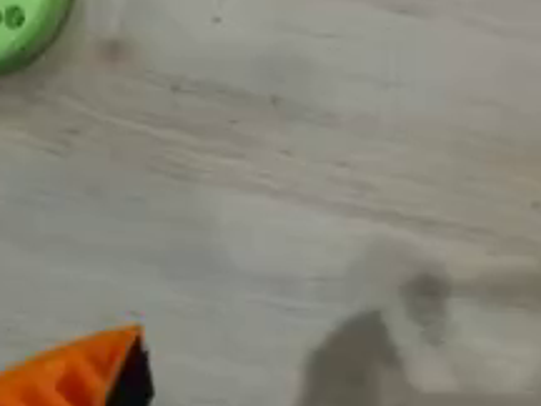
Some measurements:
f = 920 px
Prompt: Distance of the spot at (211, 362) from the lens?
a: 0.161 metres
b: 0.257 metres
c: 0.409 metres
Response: c

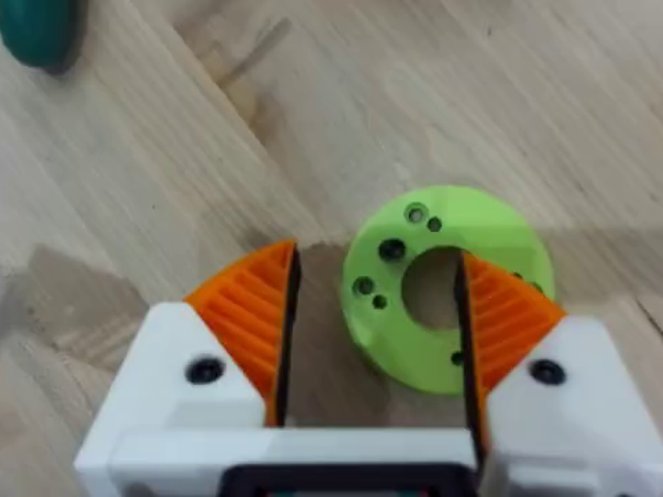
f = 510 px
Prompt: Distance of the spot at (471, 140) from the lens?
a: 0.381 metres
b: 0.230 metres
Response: b

